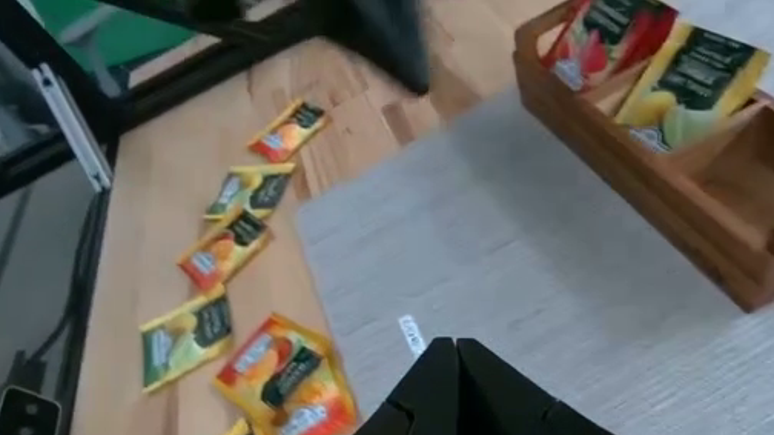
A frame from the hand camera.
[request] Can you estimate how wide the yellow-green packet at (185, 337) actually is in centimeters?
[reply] roughly 7.8 cm
